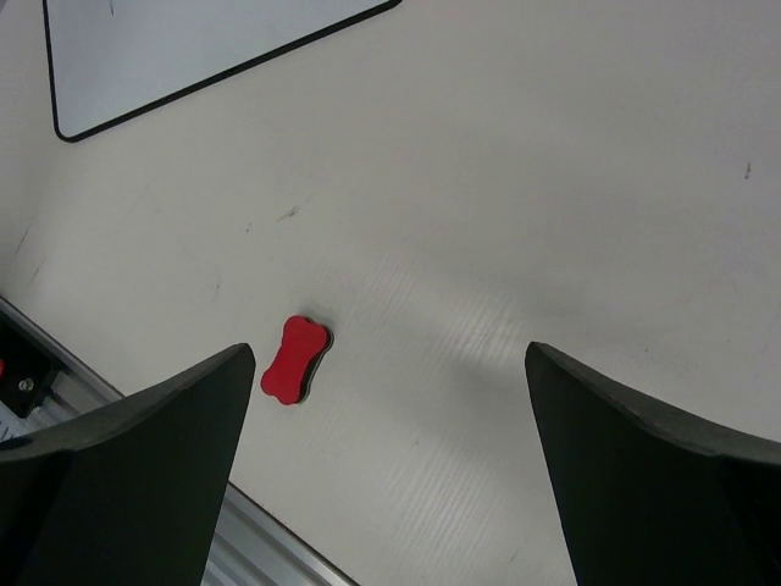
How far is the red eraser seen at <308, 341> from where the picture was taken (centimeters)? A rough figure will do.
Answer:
39 centimeters.
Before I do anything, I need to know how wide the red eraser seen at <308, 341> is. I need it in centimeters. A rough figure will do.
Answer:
3 centimeters.
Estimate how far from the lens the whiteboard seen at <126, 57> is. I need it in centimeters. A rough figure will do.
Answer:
51 centimeters.
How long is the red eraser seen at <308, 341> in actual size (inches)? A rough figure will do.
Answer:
3 inches.
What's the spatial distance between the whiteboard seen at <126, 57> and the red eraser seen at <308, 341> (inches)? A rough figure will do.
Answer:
15 inches.
